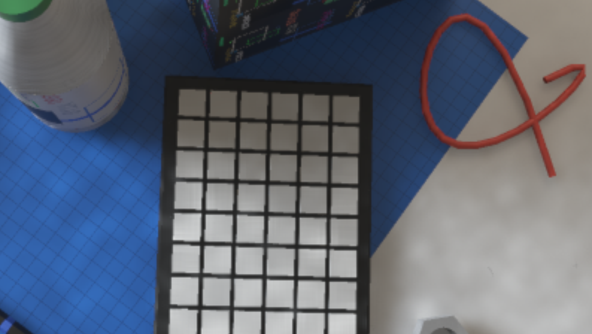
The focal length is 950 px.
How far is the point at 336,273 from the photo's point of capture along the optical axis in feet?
1.896

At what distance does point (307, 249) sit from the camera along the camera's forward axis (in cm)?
57.8

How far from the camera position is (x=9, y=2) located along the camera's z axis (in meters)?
0.388

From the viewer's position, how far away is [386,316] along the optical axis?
1.956ft

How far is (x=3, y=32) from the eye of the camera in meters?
0.417

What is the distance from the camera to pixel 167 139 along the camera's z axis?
58.0 cm

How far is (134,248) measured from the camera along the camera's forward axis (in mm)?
584

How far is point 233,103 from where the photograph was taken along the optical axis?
0.583m
